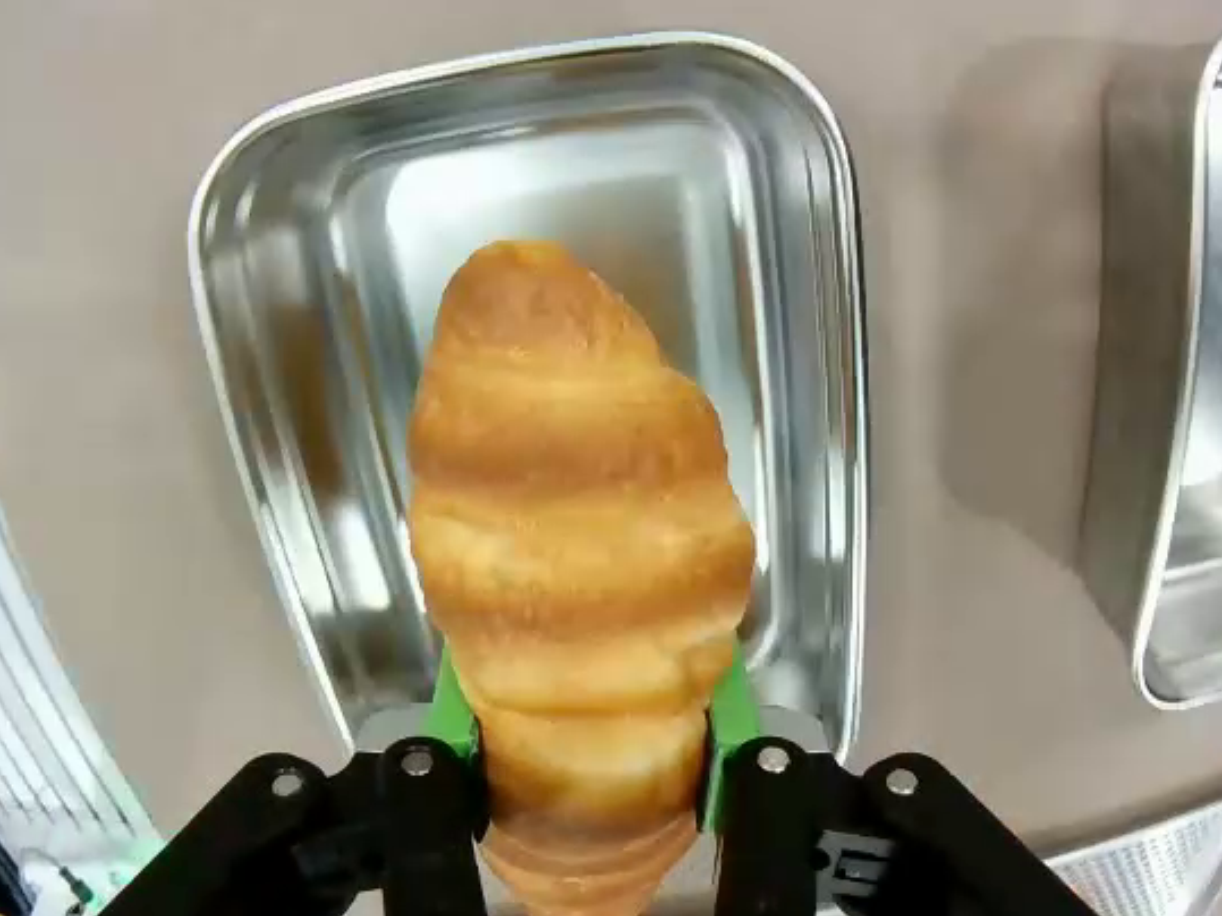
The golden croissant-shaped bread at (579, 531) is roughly 4.4 centimetres across.
